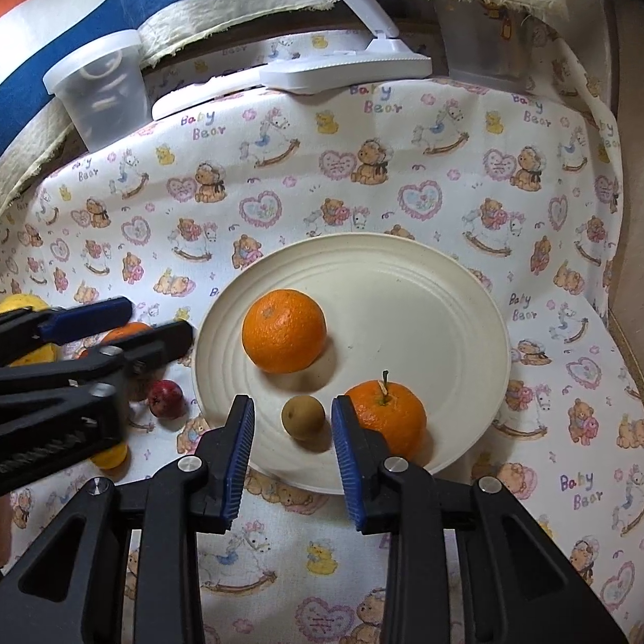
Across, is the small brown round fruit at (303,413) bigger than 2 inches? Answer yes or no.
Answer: No
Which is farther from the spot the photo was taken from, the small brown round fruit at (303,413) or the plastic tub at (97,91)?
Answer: plastic tub
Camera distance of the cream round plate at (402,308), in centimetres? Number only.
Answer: 20.8
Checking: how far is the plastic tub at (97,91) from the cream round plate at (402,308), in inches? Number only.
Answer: 12.6
